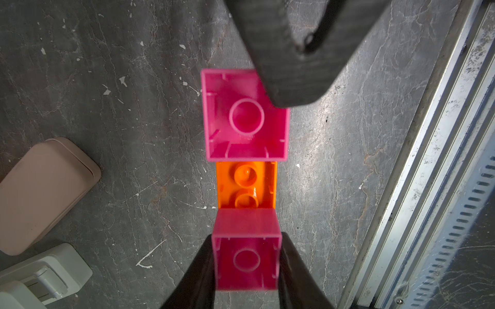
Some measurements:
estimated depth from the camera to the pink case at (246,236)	8 centimetres.
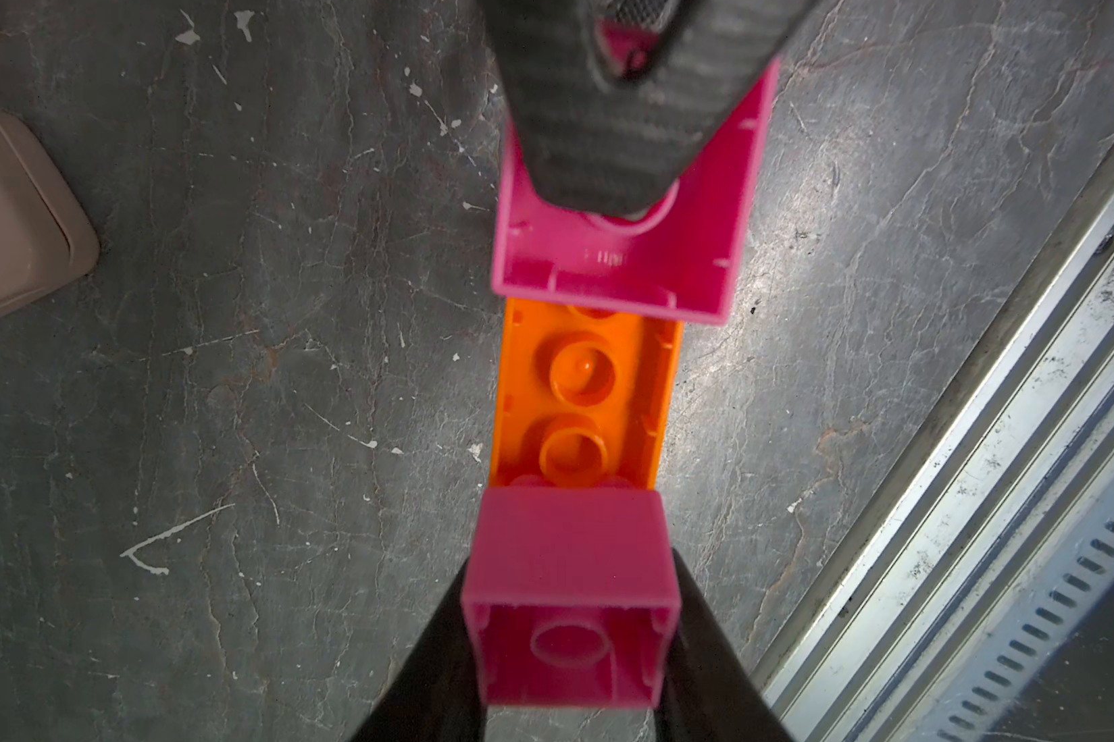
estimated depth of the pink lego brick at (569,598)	6 centimetres.
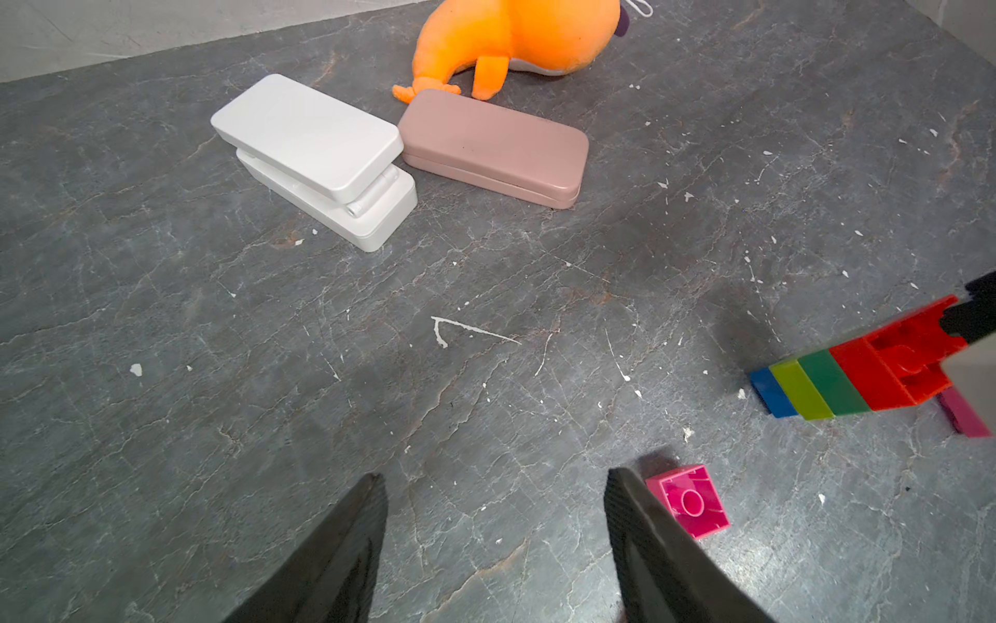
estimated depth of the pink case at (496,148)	29 centimetres.
